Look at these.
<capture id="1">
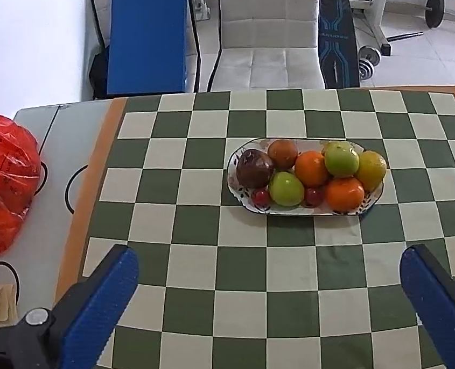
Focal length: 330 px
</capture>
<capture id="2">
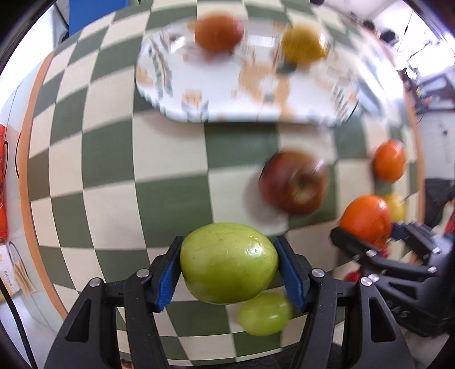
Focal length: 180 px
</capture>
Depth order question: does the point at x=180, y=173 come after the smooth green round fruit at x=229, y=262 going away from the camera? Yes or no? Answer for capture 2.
Yes
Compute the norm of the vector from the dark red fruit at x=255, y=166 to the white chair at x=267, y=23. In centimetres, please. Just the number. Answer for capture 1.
86.0
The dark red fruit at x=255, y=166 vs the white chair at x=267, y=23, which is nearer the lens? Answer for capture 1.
dark red fruit
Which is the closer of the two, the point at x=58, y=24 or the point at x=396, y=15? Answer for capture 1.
point at x=58, y=24
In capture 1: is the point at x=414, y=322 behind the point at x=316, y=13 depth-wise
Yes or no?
No
